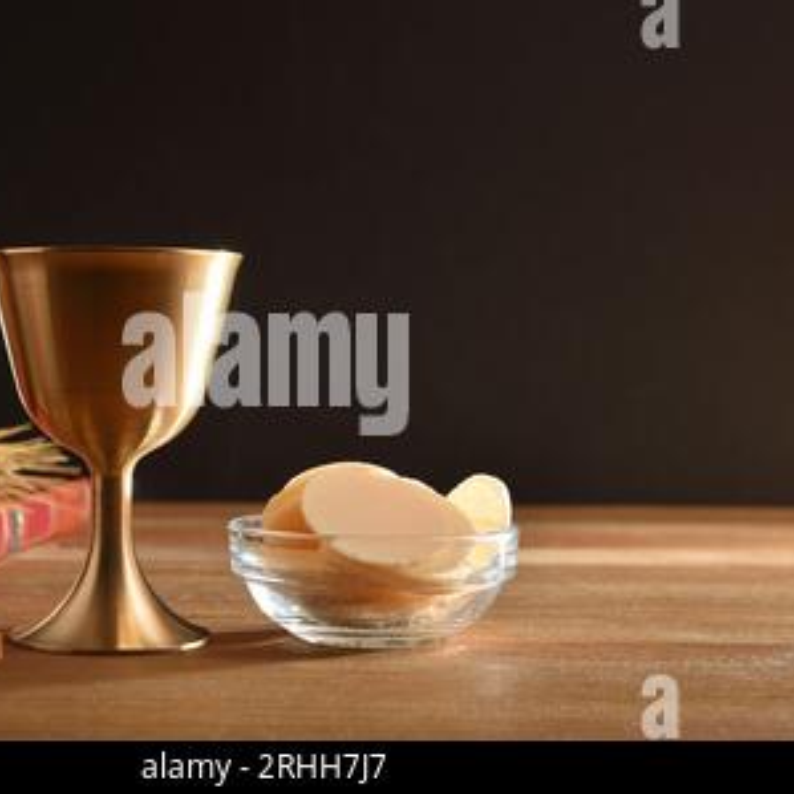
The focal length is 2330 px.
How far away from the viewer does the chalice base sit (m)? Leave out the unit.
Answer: 0.81
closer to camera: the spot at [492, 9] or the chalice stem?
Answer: chalice stem
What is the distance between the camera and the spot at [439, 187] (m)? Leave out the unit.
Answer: 1.47
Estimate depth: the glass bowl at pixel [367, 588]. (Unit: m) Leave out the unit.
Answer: 0.79
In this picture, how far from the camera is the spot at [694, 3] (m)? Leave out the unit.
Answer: 1.45
